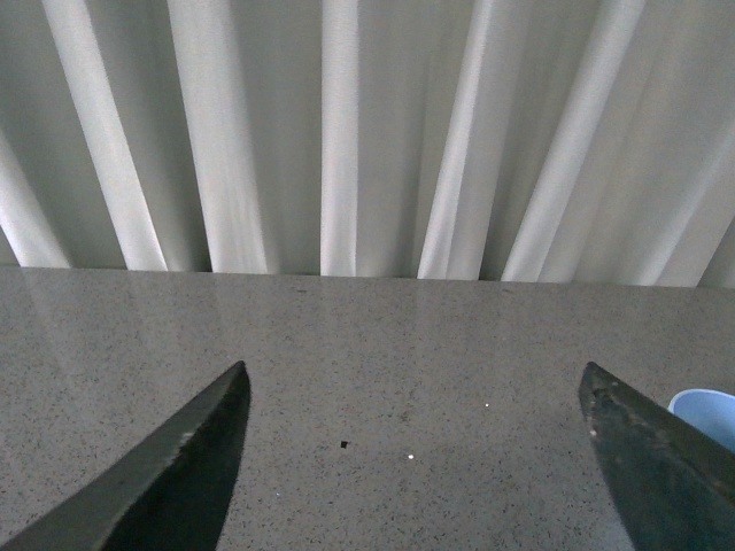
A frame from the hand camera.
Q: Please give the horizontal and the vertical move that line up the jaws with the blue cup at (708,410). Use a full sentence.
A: To line the gripper up with the blue cup at (708,410), it should move 24.2 centimeters to the right and 18.0 centimeters down.
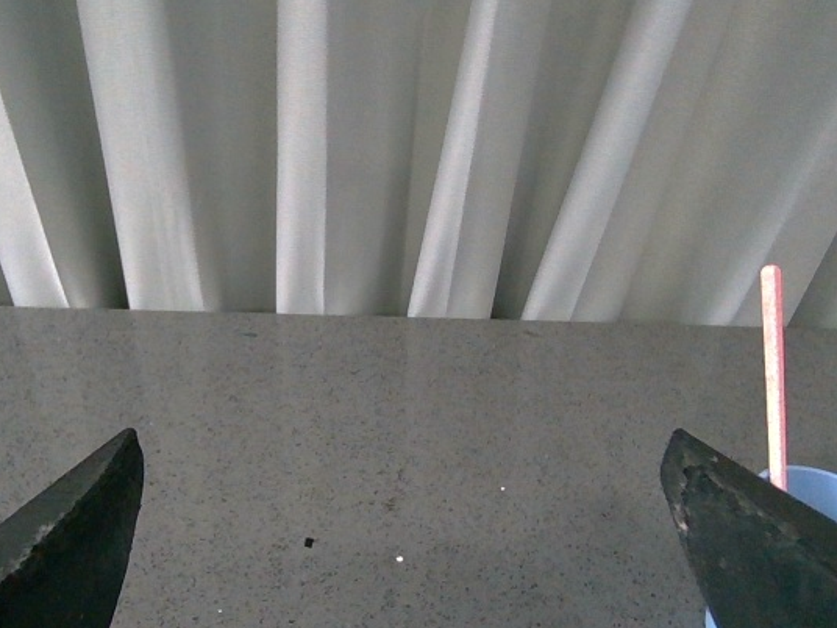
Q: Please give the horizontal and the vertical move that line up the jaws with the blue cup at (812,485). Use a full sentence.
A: To line the gripper up with the blue cup at (812,485), it should move 24.0 centimeters to the right and 16.6 centimeters down.
